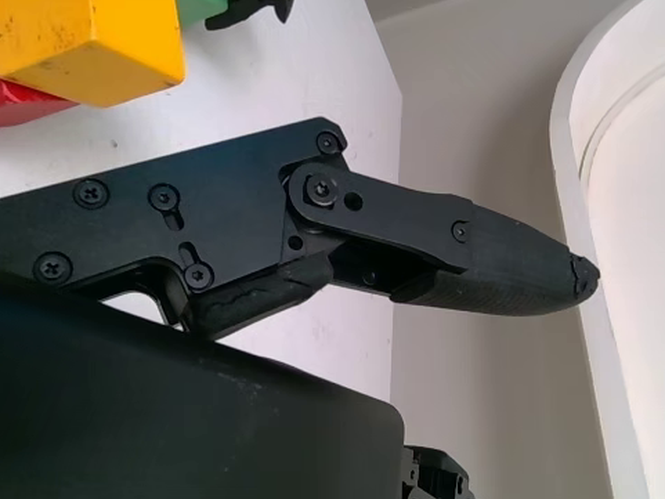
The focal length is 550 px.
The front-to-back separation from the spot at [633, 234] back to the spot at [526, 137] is 5.7 inches.
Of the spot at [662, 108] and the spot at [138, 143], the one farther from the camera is the spot at [662, 108].
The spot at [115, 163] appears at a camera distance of 12.7 inches.
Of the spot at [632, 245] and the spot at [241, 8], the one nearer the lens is the spot at [241, 8].
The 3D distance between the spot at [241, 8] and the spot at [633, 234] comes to 30.2 inches.
